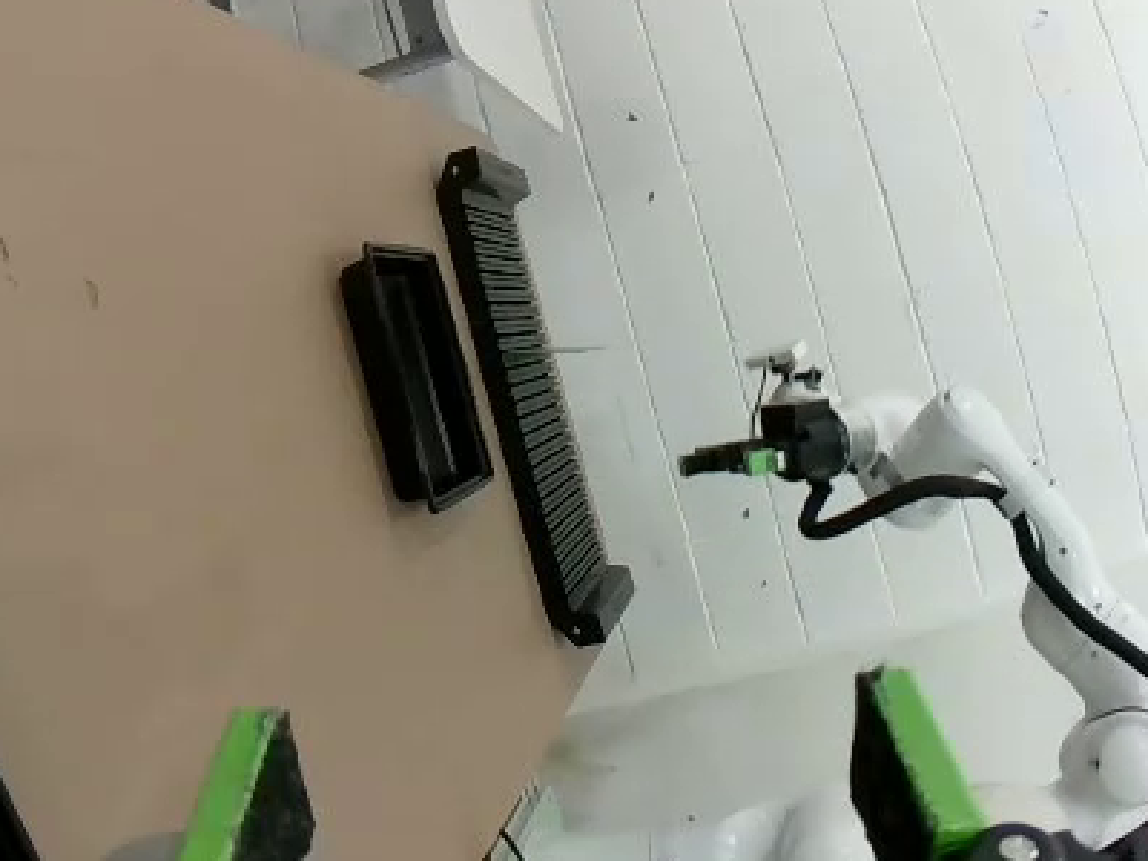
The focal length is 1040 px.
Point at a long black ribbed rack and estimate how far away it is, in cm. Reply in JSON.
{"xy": [589, 589], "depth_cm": 100.4}
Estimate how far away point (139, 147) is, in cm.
48.1
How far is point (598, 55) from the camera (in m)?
2.140
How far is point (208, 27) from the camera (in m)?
0.576
